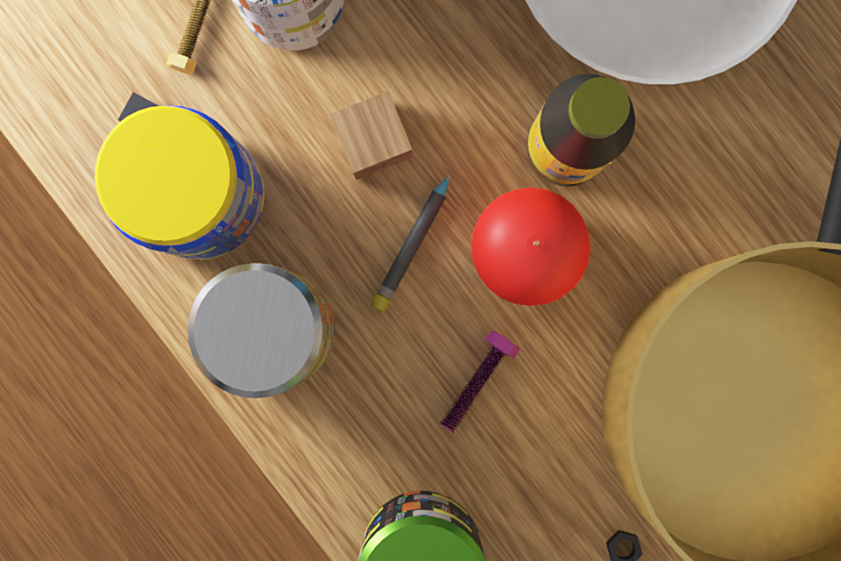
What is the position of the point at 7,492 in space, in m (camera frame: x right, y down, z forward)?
(-0.508, 0.260, 1.557)

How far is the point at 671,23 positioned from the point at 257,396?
353 mm

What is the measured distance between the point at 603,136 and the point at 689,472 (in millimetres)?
249

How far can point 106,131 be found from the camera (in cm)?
80.4

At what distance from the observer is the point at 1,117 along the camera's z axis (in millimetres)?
805

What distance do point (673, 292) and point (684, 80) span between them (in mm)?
129

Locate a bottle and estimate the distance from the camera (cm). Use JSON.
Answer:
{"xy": [580, 130], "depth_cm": 65.9}

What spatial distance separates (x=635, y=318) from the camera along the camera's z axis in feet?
2.58

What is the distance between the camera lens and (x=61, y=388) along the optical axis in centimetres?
156.1

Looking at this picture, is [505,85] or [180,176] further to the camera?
[505,85]

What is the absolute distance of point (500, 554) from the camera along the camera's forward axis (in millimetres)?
796

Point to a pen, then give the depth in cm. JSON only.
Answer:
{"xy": [410, 246], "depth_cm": 79.2}

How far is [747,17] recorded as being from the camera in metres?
0.78

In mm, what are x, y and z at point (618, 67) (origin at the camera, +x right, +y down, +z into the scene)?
(122, -131, 776)

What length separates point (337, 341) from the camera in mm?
800

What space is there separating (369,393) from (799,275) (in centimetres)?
28.1

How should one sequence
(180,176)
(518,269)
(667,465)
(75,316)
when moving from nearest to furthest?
(180,176), (518,269), (667,465), (75,316)

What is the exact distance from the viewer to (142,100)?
78.5 centimetres

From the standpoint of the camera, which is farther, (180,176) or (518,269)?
(518,269)
